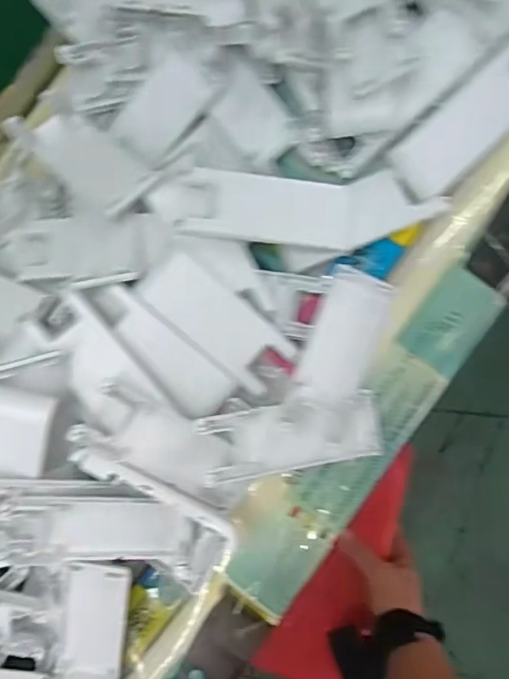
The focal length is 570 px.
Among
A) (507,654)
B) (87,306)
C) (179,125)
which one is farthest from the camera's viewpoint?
(507,654)

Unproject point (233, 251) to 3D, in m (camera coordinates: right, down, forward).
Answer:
(-0.013, -0.052, 0.340)

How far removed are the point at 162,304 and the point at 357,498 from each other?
16.8 centimetres

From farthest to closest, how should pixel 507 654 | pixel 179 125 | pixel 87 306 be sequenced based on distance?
pixel 507 654 > pixel 179 125 > pixel 87 306

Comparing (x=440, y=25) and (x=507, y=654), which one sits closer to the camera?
(x=440, y=25)

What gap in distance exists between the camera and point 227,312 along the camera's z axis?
338 millimetres

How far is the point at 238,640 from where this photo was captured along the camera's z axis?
33.7 centimetres

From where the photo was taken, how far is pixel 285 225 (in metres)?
0.34

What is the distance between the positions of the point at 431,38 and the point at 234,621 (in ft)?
1.17

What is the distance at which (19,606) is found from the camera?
0.32m

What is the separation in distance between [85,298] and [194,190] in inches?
3.54

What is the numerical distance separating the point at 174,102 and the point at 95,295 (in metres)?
0.13

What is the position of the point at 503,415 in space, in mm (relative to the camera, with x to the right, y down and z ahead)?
(439, 136, 1023)

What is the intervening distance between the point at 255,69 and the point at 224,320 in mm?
161

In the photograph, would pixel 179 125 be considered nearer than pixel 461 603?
Yes

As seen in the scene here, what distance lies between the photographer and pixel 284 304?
351 millimetres

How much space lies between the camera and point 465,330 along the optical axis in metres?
0.35

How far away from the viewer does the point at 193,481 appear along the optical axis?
1.071ft

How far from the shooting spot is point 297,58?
0.34 meters

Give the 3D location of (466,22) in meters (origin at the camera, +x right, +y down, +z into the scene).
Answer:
(0.116, -0.174, 0.330)

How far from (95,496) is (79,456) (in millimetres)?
24

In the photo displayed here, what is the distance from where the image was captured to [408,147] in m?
0.35
